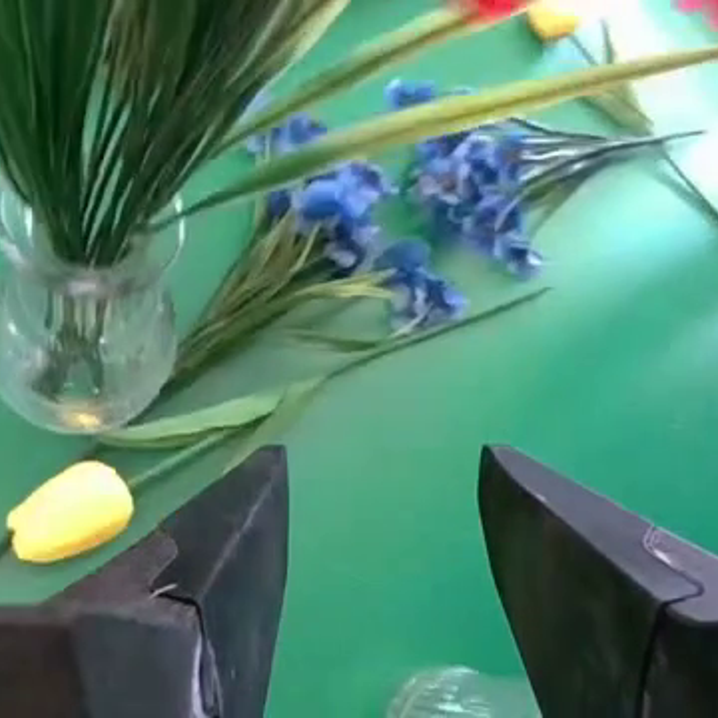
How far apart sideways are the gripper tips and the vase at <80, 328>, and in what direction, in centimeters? Close to 9.0 cm left.
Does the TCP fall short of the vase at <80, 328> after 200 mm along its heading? no
